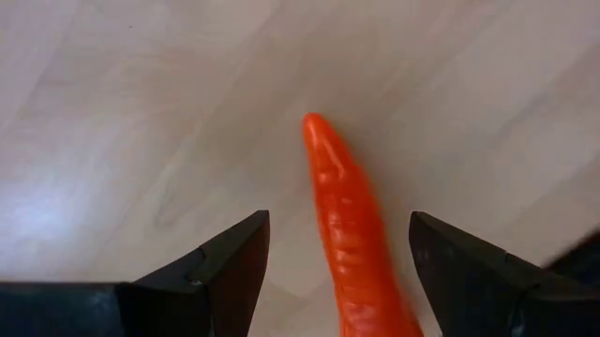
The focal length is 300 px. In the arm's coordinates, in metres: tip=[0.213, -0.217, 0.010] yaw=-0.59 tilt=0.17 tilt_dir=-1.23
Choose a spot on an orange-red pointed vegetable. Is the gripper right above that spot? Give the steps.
Orange-red pointed vegetable: at (376, 314)
Where the gripper would land: (328, 218)
Offset right in the image ≈ 0.019 m
Offset up in the image ≈ -0.040 m
Image right, in the arm's axes = (cos(yaw), sin(yaw)) = (cos(-0.59), sin(-0.59)) = (0.831, -0.556)
Image up, in the arm's axes = (-sin(yaw), cos(yaw)) = (0.556, 0.831)
Move = offset right * image right + offset up * image up = 0.019 * (0.831, -0.556) + (-0.040) * (0.556, 0.831) = (-0.006, -0.044) m
New position = tip + move = (0.213, -0.217) + (-0.006, -0.044) = (0.207, -0.261) m
Length of the move = sqrt((-0.006)^2 + (-0.044)^2) = 0.044 m
Lined up (within 0.02 m)? 0.044 >= 0.02, so no
